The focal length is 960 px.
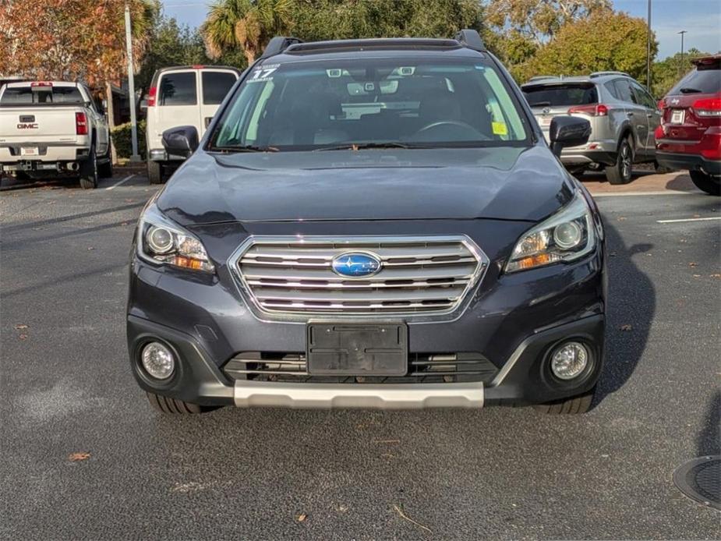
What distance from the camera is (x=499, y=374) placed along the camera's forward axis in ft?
12.1

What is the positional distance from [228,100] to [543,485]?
2854 mm

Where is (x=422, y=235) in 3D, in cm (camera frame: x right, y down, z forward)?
(23, -13, 364)

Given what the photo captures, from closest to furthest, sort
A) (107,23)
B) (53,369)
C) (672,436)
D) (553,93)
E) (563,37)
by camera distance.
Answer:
(672,436), (53,369), (553,93), (107,23), (563,37)

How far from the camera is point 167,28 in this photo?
49.7 metres

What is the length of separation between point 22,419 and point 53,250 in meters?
5.48

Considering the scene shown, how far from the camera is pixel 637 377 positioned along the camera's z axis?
5.09 meters

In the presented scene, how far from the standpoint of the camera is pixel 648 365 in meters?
5.31

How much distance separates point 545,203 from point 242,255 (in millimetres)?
1244

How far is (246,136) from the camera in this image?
203 inches

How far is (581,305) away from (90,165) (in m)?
14.2

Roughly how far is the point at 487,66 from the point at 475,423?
218cm

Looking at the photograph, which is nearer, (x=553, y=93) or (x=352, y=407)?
(x=352, y=407)

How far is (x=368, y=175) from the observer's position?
13.7 ft

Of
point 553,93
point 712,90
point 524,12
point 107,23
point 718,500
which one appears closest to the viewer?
point 718,500

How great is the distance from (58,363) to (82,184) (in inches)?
480

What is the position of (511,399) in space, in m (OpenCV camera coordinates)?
(0.59, 0.50, 3.73)

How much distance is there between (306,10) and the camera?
34.8m

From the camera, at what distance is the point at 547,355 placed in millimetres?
3764

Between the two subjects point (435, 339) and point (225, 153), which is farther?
point (225, 153)

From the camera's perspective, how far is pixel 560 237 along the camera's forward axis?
3828 mm

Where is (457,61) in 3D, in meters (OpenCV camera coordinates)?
(0.56, -1.20, 5.52)

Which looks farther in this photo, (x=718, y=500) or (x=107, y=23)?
(x=107, y=23)
